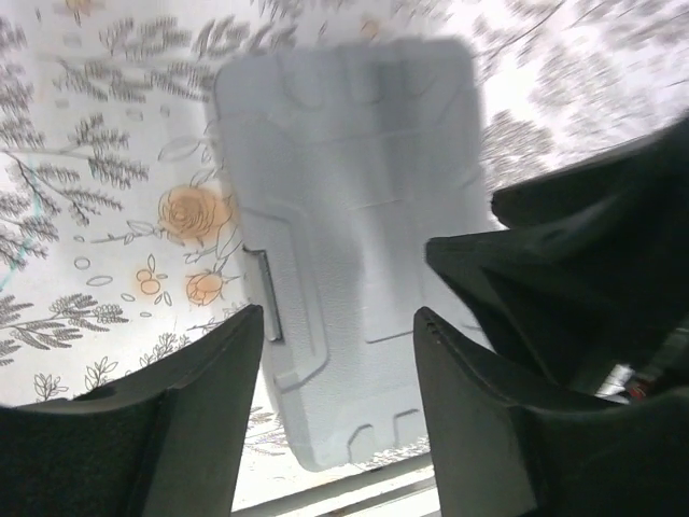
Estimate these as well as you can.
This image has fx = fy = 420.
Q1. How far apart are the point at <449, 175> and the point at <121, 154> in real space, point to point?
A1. About 153 millimeters apart.

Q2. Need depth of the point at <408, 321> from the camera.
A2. 200 millimeters.

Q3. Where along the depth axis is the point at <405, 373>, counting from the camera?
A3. The camera is 205 millimeters from the point at <405, 373>.

